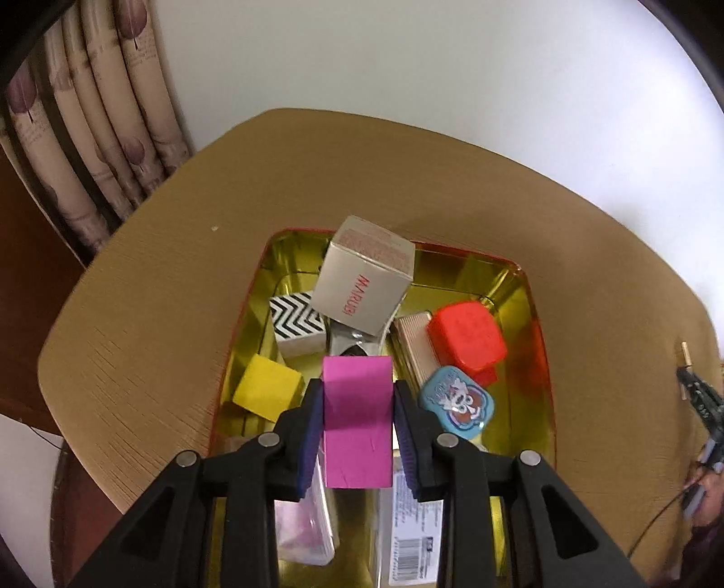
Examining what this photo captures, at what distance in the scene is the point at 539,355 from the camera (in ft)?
0.459

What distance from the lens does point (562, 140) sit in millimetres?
281

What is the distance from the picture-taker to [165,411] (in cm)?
16.0

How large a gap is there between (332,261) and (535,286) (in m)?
0.199

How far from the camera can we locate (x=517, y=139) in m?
0.325

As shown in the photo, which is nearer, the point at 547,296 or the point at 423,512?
the point at 423,512

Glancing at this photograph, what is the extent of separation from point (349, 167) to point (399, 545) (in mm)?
342

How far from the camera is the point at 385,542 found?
0.098 metres

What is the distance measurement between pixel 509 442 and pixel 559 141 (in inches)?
17.03

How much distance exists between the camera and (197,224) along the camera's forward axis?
24.9cm

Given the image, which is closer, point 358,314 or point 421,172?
point 358,314

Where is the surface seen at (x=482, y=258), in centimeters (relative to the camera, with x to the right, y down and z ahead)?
(8.7, -3.4, 17.5)

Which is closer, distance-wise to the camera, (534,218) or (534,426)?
(534,426)

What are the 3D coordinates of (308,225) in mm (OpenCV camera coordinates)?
(-44, -76, 245)

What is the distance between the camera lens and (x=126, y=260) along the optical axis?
22.8 centimetres

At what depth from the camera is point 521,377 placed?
0.510 ft

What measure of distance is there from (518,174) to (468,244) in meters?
0.198

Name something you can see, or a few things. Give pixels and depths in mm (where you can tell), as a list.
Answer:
- red rounded plastic lid [466,337]: 150 mm
- black-and-white zigzag box [297,324]: 153 mm
- blue cartoon-printed tin [457,402]: 126 mm
- yellow cube [267,386]: 136 mm
- plain white wall [407,68]
